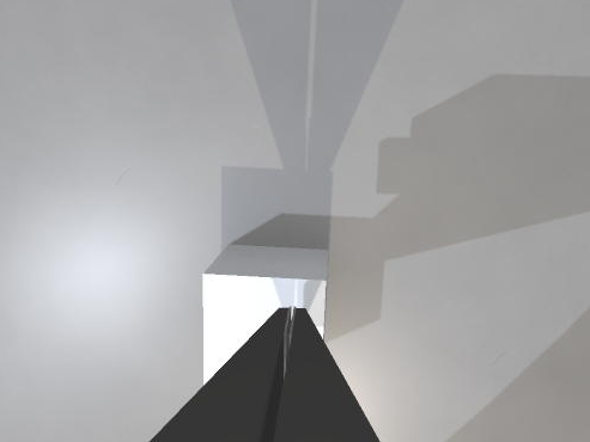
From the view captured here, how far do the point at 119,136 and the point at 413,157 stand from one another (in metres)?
0.114

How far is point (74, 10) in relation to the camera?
8.11 inches

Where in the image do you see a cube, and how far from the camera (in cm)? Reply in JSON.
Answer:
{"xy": [257, 294], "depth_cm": 17.9}

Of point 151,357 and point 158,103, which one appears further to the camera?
point 151,357

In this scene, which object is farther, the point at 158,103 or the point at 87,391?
the point at 87,391

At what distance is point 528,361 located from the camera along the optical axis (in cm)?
21.8

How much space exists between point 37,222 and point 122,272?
3.9cm

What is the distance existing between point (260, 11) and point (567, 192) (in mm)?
135

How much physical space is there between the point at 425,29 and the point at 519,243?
9.0cm

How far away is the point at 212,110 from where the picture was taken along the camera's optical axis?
0.209 metres

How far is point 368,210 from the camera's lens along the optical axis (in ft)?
0.694

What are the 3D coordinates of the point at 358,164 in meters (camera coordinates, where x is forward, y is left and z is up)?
(0.208, -0.025, 0.022)

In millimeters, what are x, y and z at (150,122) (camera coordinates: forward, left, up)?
(212, 56, 38)

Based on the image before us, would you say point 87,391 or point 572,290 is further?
point 87,391

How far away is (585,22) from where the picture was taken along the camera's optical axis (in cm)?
19.1

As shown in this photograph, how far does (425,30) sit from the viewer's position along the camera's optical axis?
19.7cm

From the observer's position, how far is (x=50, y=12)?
0.207 metres

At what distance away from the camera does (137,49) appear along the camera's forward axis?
20.7cm
